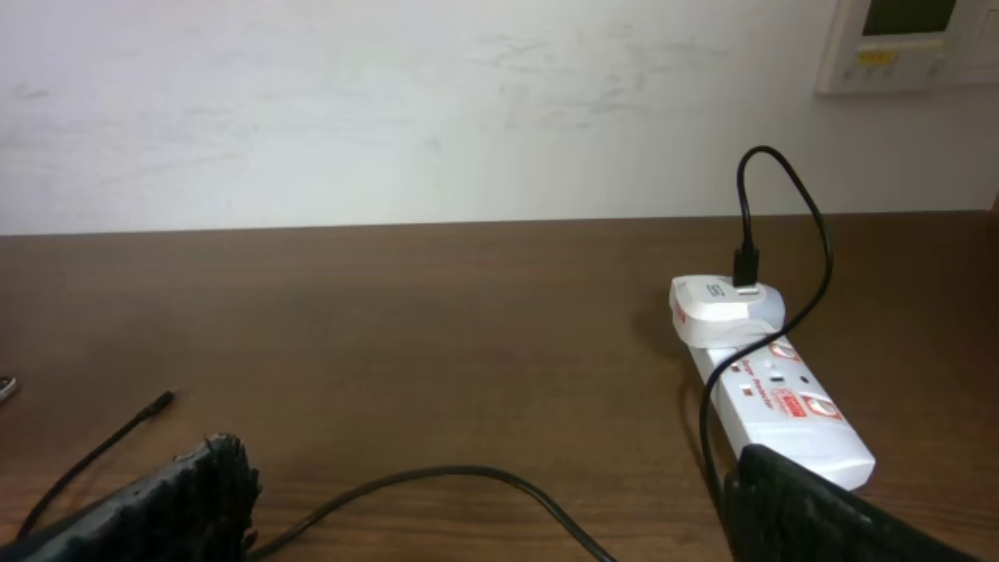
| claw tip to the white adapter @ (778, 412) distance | 264 millimetres. |
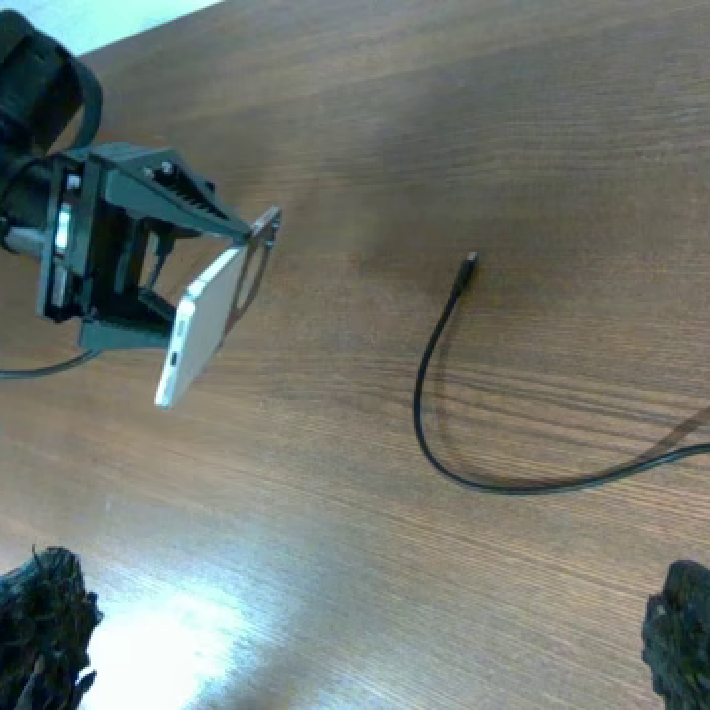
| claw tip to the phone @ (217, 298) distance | 260 millimetres. |
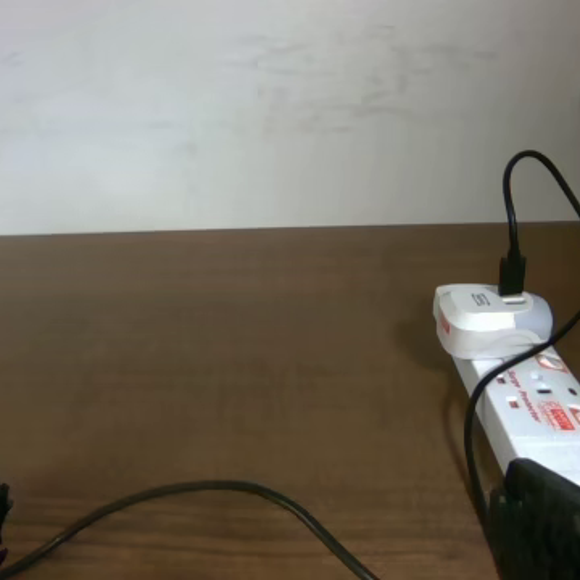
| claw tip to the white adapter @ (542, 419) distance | 268 millimetres. |
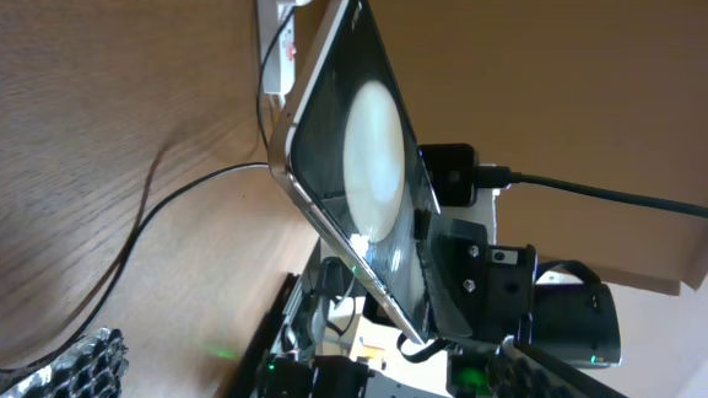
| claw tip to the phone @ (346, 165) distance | 57 millimetres. |
